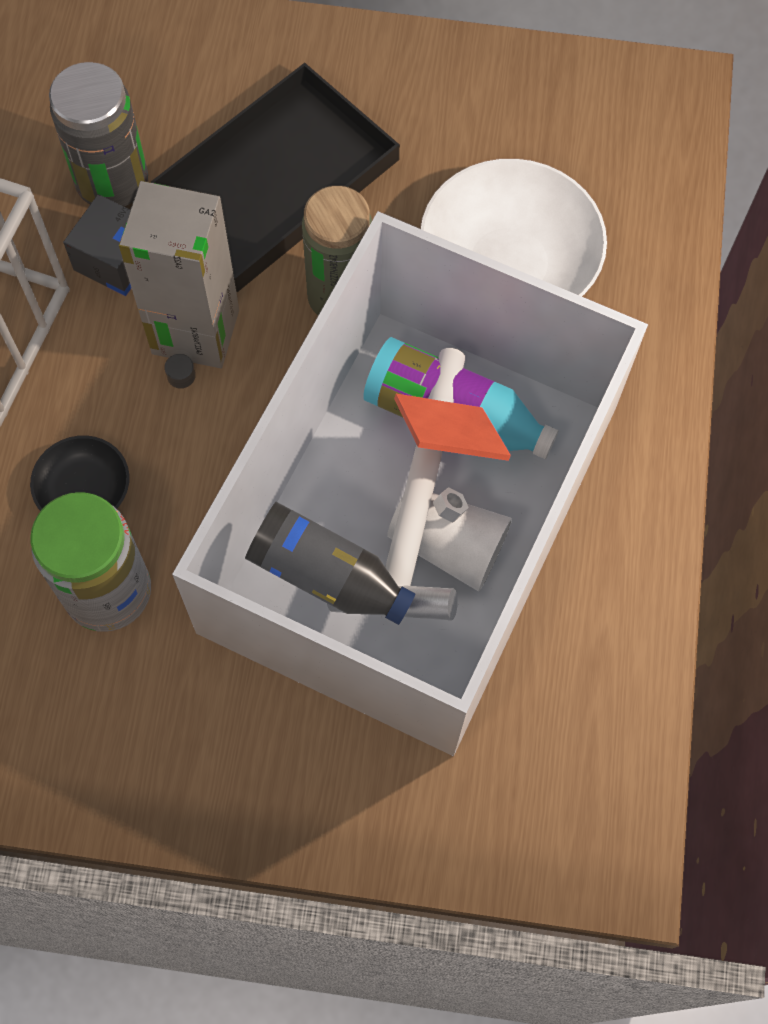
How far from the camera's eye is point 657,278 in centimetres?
143.3

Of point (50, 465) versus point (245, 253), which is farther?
point (245, 253)

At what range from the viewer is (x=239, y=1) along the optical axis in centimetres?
155.3

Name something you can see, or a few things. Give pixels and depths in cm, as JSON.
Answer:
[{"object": "bowl", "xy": [80, 471], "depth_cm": 134.5}, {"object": "tile", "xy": [451, 427], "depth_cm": 124.4}]

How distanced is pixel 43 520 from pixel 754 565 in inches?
30.04

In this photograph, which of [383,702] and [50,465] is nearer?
[383,702]

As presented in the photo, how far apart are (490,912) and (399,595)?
28.8cm

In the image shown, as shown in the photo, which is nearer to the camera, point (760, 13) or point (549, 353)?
point (549, 353)

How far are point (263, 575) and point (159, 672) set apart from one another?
13.0 cm

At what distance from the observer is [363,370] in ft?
4.555

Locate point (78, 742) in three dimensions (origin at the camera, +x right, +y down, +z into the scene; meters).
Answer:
(-0.272, 0.205, 1.255)

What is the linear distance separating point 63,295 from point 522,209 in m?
0.473

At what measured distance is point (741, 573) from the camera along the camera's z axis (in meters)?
1.570

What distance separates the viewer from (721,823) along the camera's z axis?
1.503 m

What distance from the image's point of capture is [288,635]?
44.78 inches

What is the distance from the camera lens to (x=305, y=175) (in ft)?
4.820

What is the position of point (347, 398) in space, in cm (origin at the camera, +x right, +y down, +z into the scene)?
(-3.6, -11.1, 137.7)

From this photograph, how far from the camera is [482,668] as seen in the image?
110.9 cm
